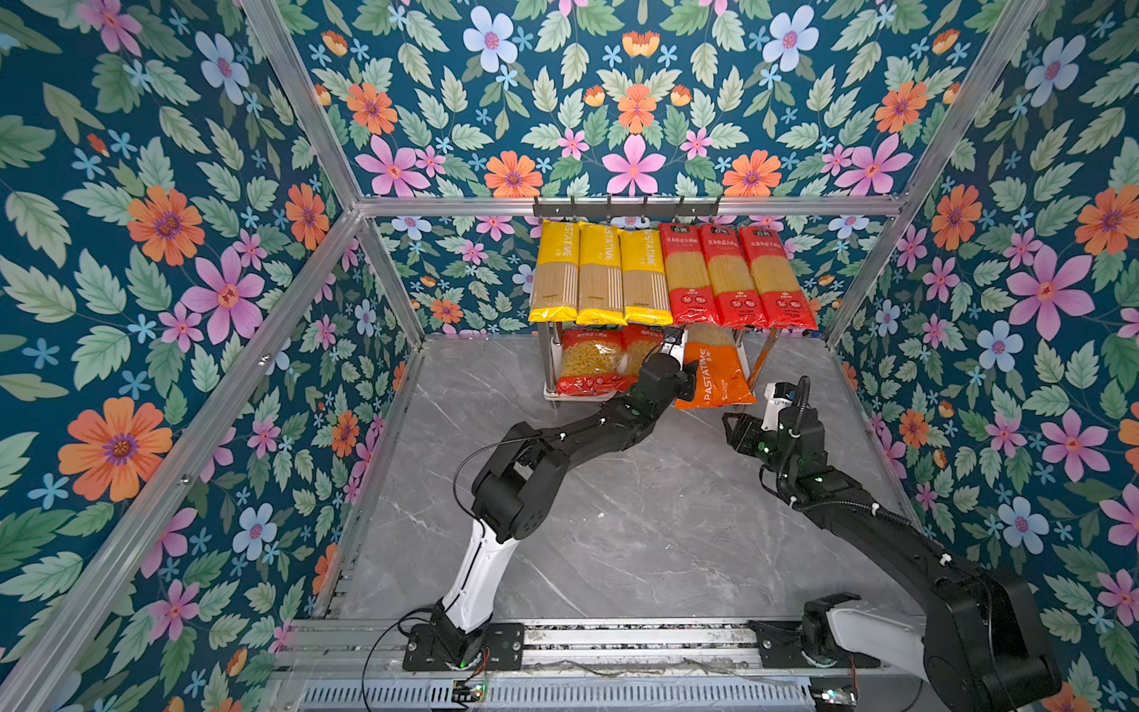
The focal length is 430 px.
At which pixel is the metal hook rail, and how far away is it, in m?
(645, 210), 0.933 m
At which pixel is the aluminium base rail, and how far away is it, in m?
(729, 649), 0.765 m
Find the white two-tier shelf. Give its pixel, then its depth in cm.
(550, 393), 103.0 cm
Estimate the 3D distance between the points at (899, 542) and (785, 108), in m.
0.756
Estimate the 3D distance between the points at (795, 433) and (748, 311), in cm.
23.0
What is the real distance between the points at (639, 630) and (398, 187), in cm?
101.2
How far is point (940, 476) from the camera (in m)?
0.890
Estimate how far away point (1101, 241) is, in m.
0.593
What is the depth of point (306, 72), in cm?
76.8
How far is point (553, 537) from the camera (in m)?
0.893
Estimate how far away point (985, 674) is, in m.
0.405
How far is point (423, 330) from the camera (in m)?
1.264
